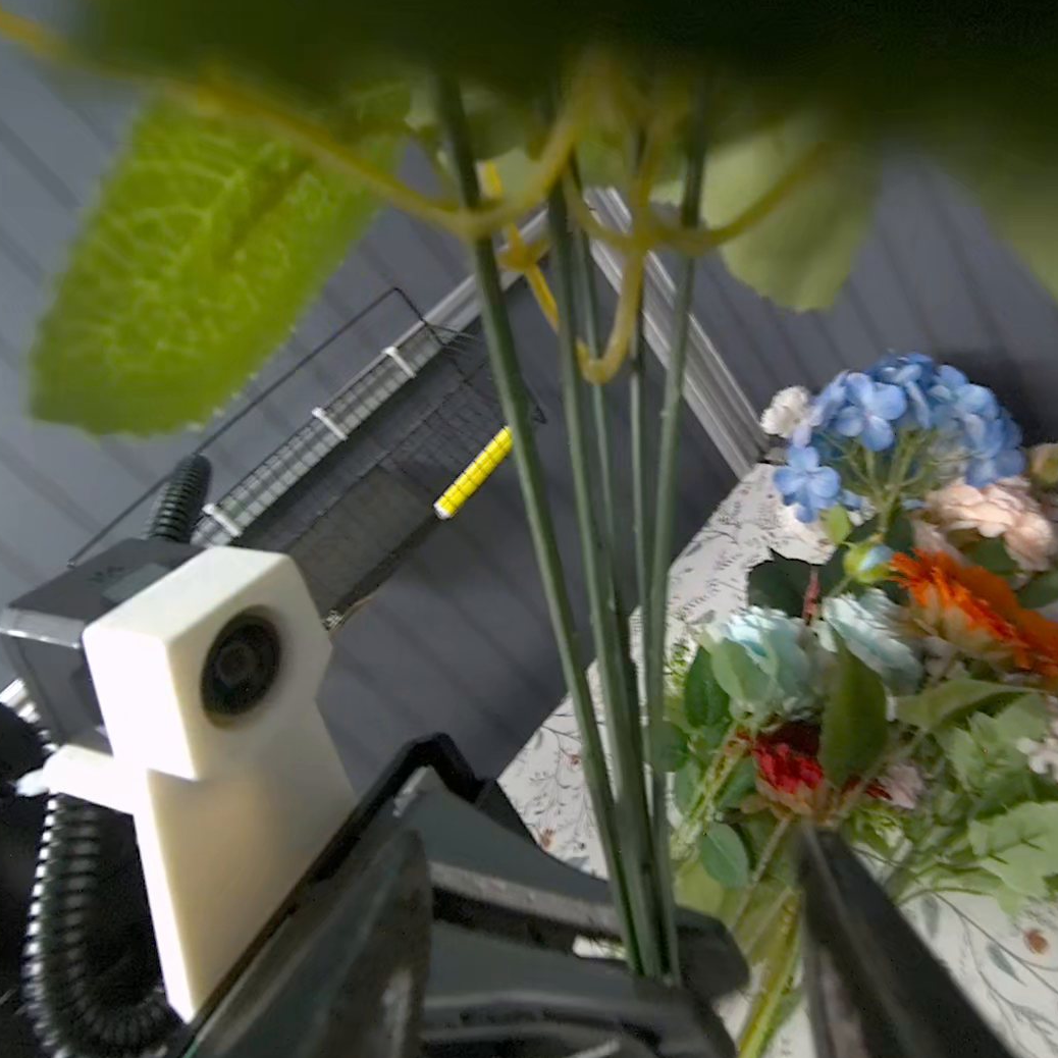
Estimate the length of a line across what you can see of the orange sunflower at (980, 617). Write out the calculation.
Actual size ≈ 4.5 cm
Edges: (963, 652), (1001, 579)
Apparent size = √((1001 - 963)² + (652 - 579)²) = 82 px
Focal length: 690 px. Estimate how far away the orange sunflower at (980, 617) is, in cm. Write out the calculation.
Depth = focal length · actual size / apparent size = 690 · 4.5 / 82 = 37.9 cm
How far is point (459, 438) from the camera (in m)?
0.705
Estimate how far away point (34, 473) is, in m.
0.565
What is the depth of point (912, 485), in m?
0.514
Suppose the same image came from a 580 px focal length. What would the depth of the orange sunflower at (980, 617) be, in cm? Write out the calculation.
Depth = focal length · actual size / apparent size = 580 · 4.5 / 82 = 31.8 cm
